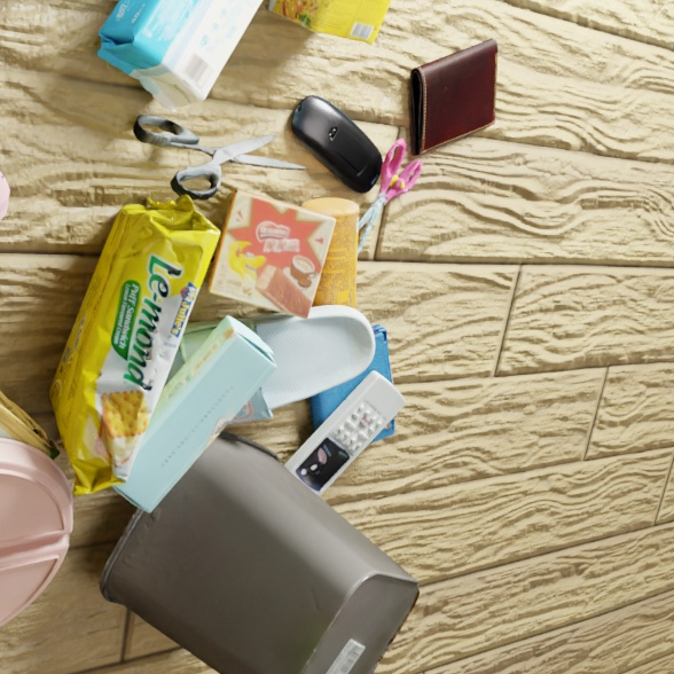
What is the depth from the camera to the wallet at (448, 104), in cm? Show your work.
Edge pixels: (495, 41), (411, 155)
True size across the line of sight: about 14.9 cm
Size in pixels = sqrt((495 - 411)^2 + (155 - 41)^2) = 142 px
Focal length: about 1050 px
Depth = focal length * true size / size in pixels = 1050 * 14.9 / 142 = 110.2 cm
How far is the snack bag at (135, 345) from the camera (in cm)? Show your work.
Edge pixels: (186, 197), (74, 492)
True size across the line of sight: about 26.2 cm
Size in pixels = sqrt((186 - 74)^2 + (492 - 197)^2) = 316 px
Depth = focal length * true size / size in pixels = 1050 * 26.2 / 316 = 87.1 cm
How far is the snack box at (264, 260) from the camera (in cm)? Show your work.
Edge pixels: (285, 202), (255, 307)
True size across the line of sight: about 9.9 cm
Size in pixels = sqrt((285 - 255)^2 + (307 - 202)^2) = 109 px
Depth = focal length * true size / size in pixels = 1050 * 9.9 / 109 = 95.4 cm
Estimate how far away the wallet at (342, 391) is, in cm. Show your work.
Edge pixels: (377, 323), (377, 440)
True size across the line of sight: about 12.7 cm
Size in pixels = 440 - 323 = 117 px
Depth = focal length * true size / size in pixels = 1050 * 12.7 / 117 = 114.0 cm
